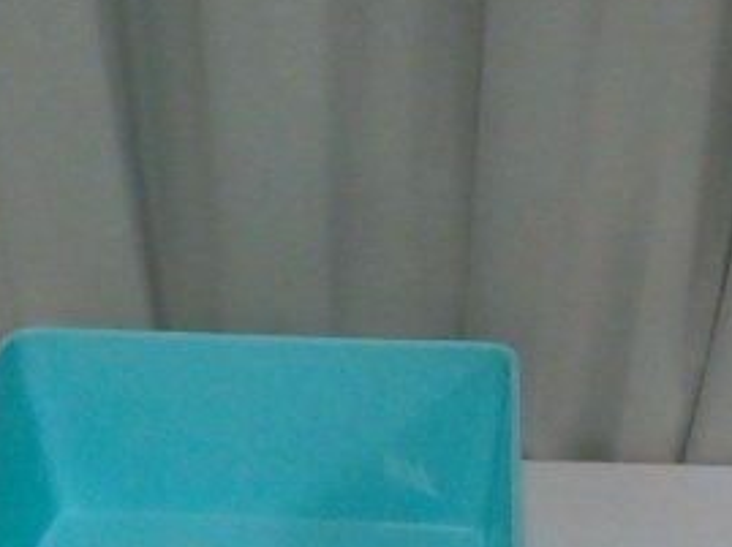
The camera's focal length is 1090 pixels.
**Tell me the distance from the viewpoint to point (4,409). Tell me briefly.**
Estimated at 49.6 cm.

**What's the z-distance of point (102,453) from the camera? Tell me briefly.**
Its depth is about 53.5 cm.

**In this picture, how far from the camera is point (107,153)? Tell me briefly.**
Estimated at 52.0 cm.

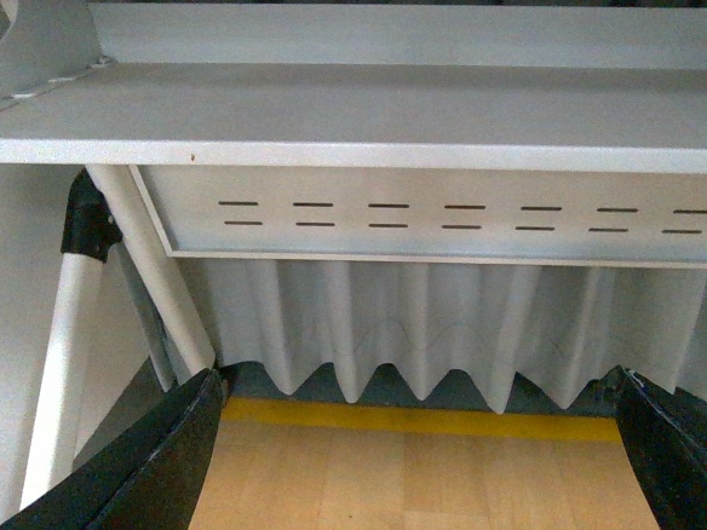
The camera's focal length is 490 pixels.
**Tell me the distance from the viewpoint to point (527,437). Tell me briefly.**
Estimated at 74.6 cm.

**What's the z-distance of point (103,193) from the camera? Tell me briefly.**
Its depth is about 50.3 cm.

**In this picture, how far from the camera is point (11,124)? Tell me briefly.**
Estimated at 39.7 cm.

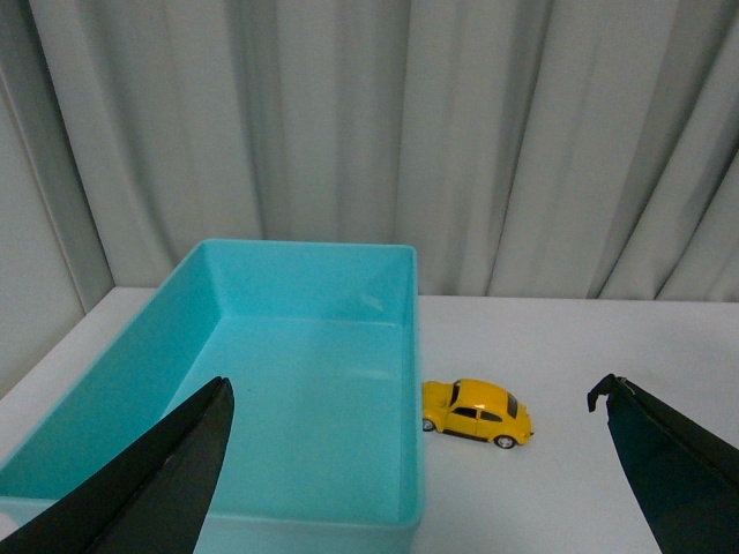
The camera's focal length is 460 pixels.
**Tell me the distance from the viewpoint to point (525,203). Tell me briefly.**
Estimated at 51.4 cm.

**What's the z-distance of point (665,444) from the camera? Tell me briefly.**
Its depth is about 8.1 cm.

**In this picture, how far from the camera is point (364,167)? Tell me briefly.**
Estimated at 51.2 cm.

